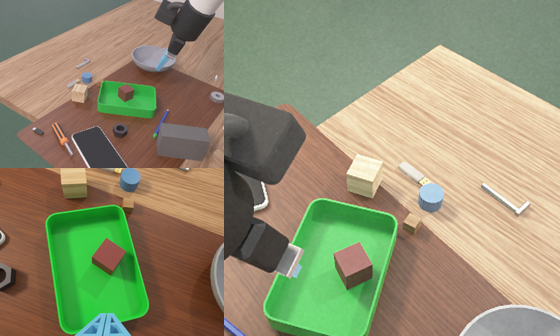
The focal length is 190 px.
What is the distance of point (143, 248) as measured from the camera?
0.29 m

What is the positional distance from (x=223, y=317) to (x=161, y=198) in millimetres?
208

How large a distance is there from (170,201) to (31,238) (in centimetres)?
23.3

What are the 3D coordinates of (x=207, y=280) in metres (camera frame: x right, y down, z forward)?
(0.146, 0.044, 0.287)

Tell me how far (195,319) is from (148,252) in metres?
0.12

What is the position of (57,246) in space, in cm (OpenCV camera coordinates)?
(-7.9, -0.7, 27.5)

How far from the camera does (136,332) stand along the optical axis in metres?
0.26

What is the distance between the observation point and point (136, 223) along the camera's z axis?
0.995 feet

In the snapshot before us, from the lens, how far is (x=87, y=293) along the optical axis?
0.26 m

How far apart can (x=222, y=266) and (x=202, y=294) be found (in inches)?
2.18

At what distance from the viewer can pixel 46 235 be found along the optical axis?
28.1 cm

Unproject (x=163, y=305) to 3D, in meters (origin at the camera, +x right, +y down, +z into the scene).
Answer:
(0.074, 0.076, 0.269)

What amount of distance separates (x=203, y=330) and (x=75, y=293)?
0.19m

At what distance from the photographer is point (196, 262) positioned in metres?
0.29

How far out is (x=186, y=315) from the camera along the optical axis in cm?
26.9

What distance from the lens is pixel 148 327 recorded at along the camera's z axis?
0.26 m

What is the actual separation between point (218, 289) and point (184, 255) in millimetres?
73

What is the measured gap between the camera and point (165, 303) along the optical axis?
0.27 m
